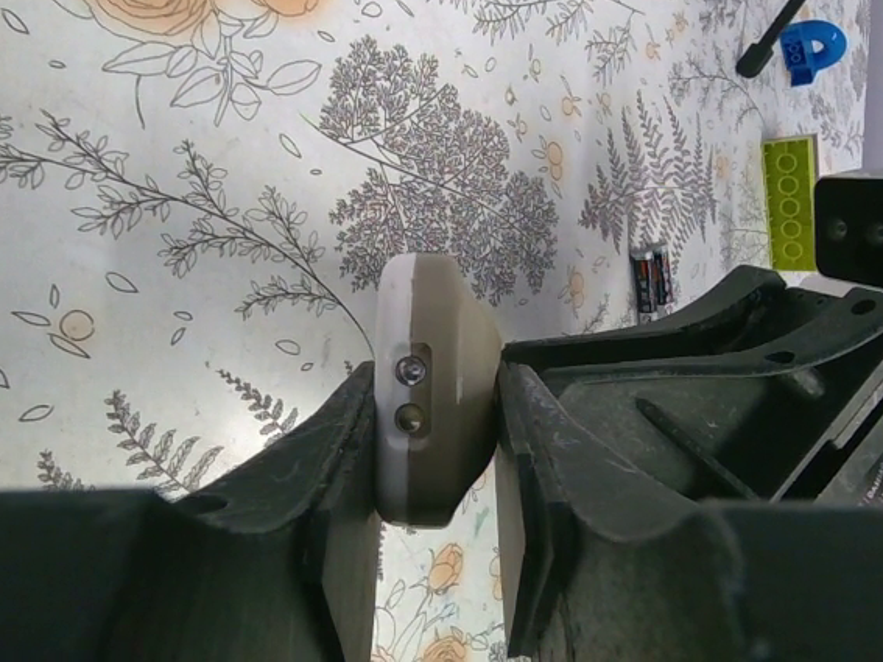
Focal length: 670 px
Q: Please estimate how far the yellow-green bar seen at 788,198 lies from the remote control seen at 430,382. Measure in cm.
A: 44.6 centimeters
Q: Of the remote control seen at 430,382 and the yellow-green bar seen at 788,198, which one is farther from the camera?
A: the yellow-green bar
